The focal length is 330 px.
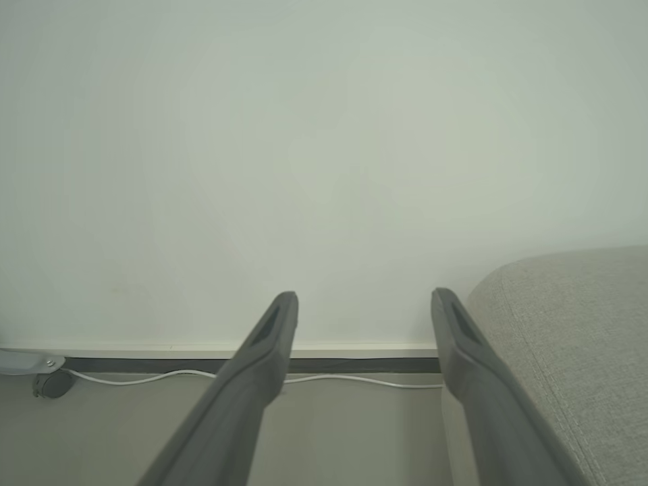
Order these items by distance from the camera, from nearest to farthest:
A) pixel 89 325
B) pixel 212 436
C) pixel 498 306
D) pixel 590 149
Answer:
pixel 212 436 → pixel 498 306 → pixel 590 149 → pixel 89 325

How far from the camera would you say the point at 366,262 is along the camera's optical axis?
1.758 feet

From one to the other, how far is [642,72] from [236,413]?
53.5 centimetres

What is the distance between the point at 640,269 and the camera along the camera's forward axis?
0.269 metres

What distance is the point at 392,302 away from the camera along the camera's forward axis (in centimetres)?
57.1

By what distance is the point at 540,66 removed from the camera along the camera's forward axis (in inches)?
14.57

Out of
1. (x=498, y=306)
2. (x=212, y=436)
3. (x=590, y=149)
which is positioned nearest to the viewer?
(x=212, y=436)

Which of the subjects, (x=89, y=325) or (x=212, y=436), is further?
(x=89, y=325)

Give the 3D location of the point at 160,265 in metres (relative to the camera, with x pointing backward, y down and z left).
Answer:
(-0.596, 0.040, 0.280)

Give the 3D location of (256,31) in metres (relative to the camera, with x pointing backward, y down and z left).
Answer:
(-0.404, -0.242, 0.076)

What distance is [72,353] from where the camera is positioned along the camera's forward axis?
0.730 metres

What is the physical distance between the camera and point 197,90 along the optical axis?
1.466 feet

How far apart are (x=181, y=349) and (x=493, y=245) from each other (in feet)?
2.041

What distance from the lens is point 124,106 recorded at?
1.542 ft

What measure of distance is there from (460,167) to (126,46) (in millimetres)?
441

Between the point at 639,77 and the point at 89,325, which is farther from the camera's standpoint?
the point at 89,325

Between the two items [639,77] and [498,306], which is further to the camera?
[639,77]

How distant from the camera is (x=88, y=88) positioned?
1.528 feet

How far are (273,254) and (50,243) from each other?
1.275 feet

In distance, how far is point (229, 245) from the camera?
556mm

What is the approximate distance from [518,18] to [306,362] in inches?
24.87

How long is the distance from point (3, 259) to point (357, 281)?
0.642 m

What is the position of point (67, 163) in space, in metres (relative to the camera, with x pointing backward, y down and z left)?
(-0.522, -0.116, 0.373)
